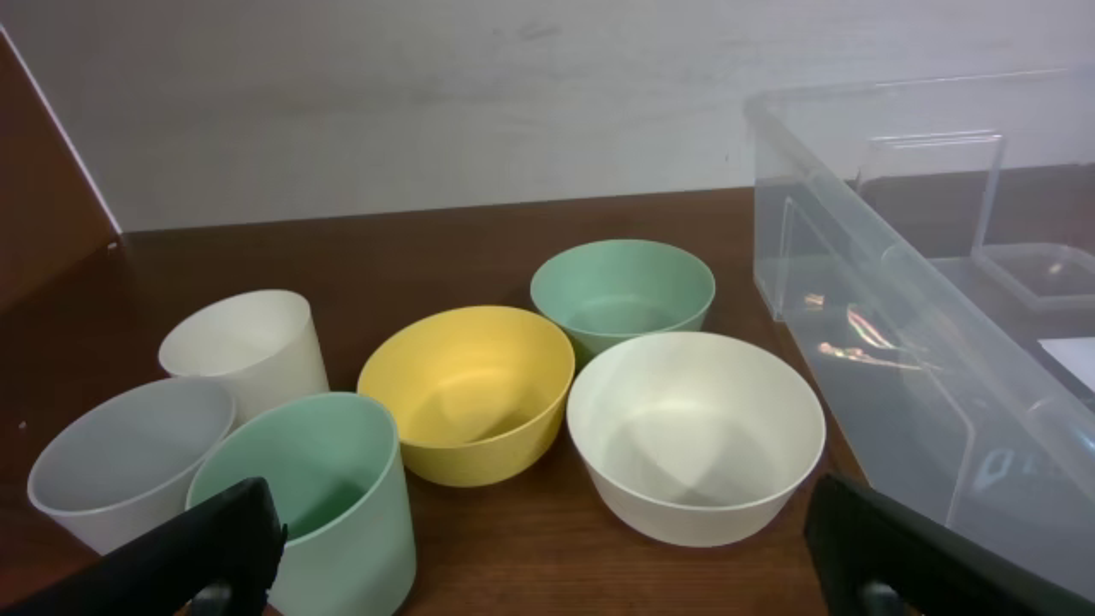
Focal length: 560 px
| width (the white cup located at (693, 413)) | 5 inches |
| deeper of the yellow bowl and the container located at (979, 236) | the container |
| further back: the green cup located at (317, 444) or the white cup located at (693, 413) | the white cup |
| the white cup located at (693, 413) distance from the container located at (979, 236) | 12 inches |
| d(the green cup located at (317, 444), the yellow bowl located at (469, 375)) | 5 inches |
